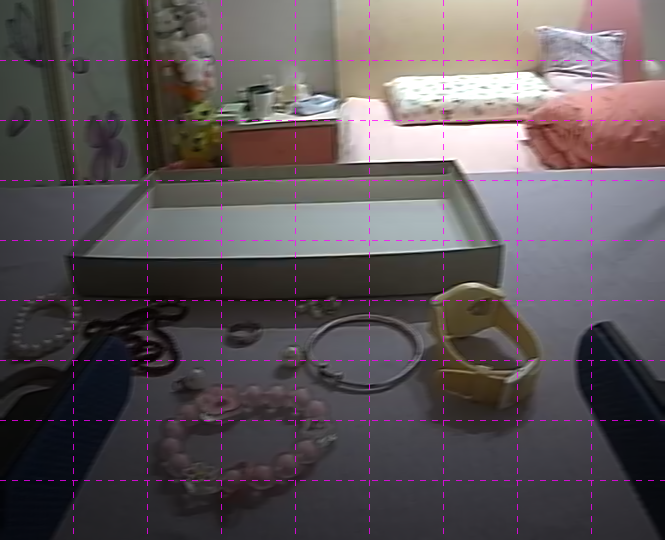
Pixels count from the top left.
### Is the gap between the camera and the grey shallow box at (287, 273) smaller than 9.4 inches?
Nope.

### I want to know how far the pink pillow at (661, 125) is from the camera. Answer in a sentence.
The camera sees the pink pillow at (661, 125) at a depth of 45.3 inches.

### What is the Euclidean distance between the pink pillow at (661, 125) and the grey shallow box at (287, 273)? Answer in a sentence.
Measured point to point, the pink pillow at (661, 125) and the grey shallow box at (287, 273) are 48.0 inches apart.

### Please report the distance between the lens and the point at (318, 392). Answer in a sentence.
From the lens, the point at (318, 392) is about 11.7 inches away.

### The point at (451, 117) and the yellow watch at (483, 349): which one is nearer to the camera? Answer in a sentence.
Of the two, the point at (451, 117) and the yellow watch at (483, 349), the one nearest the camera is the yellow watch at (483, 349).

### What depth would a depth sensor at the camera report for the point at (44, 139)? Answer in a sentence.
From the viewpoint of this photo, the point at (44, 139) is 58.9 inches away.

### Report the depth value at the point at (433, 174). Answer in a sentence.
The distance from the camera to the point at (433, 174) is 21.3 inches.

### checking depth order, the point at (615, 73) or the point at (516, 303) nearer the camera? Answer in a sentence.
Between the point at (615, 73) and the point at (516, 303), the one closer to the camera is the point at (516, 303).

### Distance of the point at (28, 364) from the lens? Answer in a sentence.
The point at (28, 364) is at a depth of 12.5 inches.

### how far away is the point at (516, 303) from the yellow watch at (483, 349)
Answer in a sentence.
The segment joining the yellow watch at (483, 349) and the point at (516, 303) has a length of 2.4 inches.

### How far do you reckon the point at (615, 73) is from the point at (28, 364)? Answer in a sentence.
The 3D distance between the point at (615, 73) and the point at (28, 364) comes to 97.6 inches.

